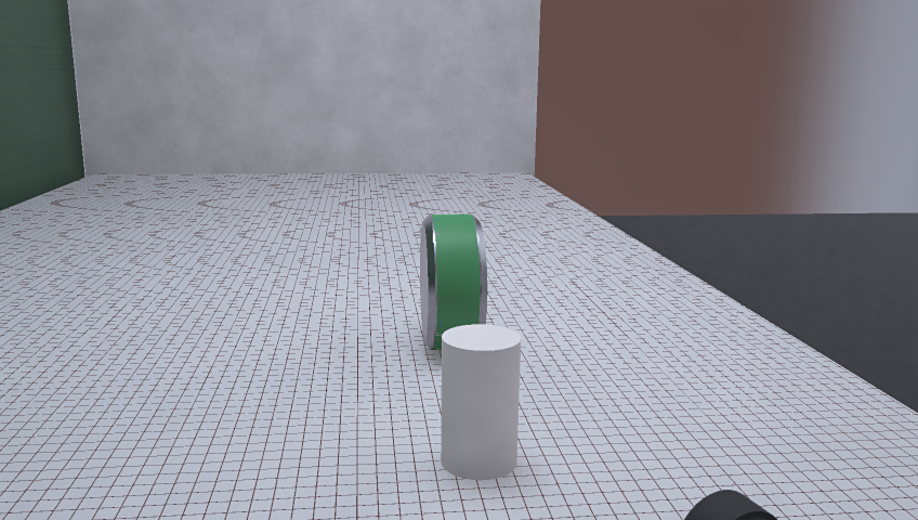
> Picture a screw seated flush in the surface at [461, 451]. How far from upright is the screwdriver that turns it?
90°
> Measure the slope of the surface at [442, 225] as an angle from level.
22°
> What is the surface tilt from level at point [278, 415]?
0°
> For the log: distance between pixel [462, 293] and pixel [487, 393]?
13.1 cm
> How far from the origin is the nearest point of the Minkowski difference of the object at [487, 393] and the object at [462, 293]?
9.6 cm
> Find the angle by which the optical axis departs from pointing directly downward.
76°
